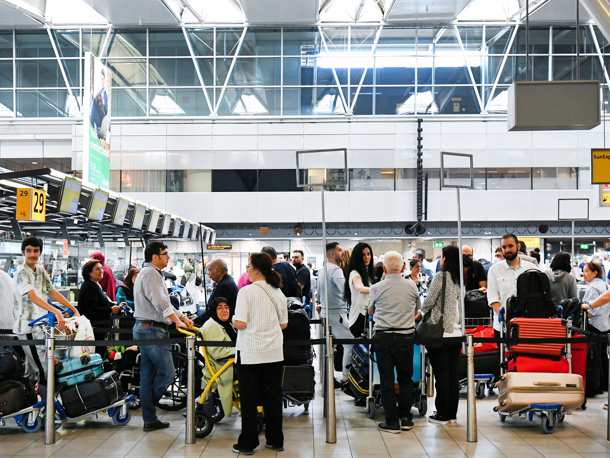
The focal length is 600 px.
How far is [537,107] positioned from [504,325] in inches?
98.4

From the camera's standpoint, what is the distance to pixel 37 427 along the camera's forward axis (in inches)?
222

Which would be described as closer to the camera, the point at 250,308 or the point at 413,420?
the point at 250,308

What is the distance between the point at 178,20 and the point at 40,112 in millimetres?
6565

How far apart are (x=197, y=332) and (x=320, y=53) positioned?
19621mm

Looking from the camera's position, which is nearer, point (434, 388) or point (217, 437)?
point (217, 437)

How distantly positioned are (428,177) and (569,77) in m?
7.18

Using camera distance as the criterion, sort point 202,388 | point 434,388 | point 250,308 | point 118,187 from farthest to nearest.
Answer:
point 118,187 → point 434,388 → point 202,388 → point 250,308

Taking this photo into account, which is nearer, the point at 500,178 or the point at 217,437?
the point at 217,437

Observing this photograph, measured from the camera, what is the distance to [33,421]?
18.4 ft

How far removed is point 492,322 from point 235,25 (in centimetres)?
1910

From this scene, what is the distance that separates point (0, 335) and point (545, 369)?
213 inches

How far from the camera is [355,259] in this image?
682 cm

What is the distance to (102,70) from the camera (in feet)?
49.5

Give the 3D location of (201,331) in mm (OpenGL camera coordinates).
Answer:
(-1023, -1010, -5926)

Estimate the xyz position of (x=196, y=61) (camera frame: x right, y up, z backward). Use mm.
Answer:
(-4296, 6580, -23686)

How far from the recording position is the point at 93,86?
1434 centimetres

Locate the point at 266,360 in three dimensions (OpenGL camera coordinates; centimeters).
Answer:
(-32, -109, -497)

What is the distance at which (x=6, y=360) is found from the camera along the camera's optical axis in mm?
5458

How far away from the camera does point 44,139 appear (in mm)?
23547

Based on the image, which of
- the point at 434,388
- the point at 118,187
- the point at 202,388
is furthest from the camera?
the point at 118,187

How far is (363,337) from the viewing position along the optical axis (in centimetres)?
636

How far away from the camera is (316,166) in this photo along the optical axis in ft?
46.6
